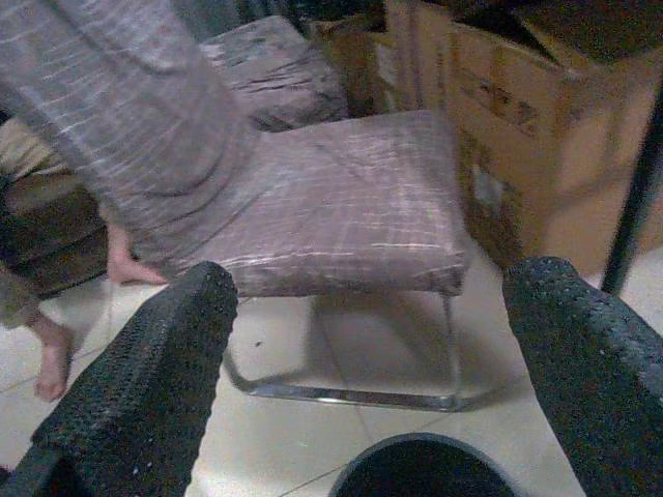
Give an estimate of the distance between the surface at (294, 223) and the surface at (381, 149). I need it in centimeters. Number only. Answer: 20.7
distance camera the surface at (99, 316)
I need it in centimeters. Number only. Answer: 114.9
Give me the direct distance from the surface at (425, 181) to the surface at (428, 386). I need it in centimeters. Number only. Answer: 43.0
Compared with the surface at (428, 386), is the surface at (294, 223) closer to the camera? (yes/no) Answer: Yes
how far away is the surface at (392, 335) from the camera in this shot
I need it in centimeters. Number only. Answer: 92.3
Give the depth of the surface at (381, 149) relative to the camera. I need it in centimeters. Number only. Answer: 71.0
